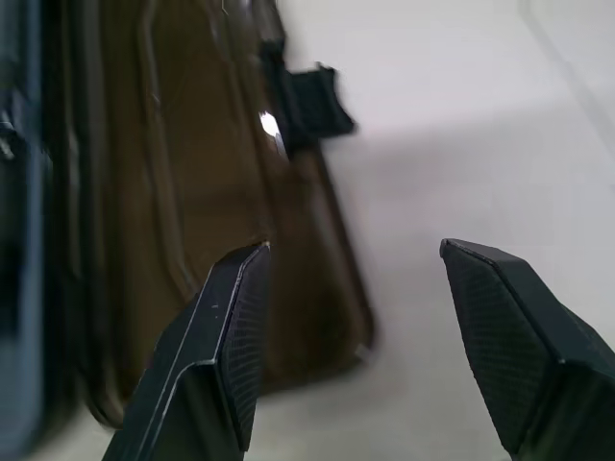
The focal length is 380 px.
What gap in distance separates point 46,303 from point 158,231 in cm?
3.8

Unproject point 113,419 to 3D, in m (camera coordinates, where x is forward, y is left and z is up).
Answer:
(0.108, 0.055, -0.055)

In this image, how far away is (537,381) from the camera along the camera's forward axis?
61 millimetres

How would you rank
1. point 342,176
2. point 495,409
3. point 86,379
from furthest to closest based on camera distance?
point 342,176
point 86,379
point 495,409

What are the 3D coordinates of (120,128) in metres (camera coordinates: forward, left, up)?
(0.142, 0.069, 0.039)

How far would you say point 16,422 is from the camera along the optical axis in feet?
0.315

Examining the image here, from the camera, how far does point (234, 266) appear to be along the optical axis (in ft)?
0.252

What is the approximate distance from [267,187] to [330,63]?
0.073 meters

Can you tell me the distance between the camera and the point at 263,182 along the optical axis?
0.141 metres

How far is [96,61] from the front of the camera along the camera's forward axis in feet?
0.495

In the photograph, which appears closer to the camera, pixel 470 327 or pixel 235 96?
pixel 470 327

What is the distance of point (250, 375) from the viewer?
73 mm

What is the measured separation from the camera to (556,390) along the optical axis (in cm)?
5.9

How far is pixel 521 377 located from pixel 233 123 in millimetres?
126

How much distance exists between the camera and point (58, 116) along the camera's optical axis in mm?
136

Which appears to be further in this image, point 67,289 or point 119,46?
point 119,46

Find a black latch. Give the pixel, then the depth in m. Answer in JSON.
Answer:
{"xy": [312, 96], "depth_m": 0.158}

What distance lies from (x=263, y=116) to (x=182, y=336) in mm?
108
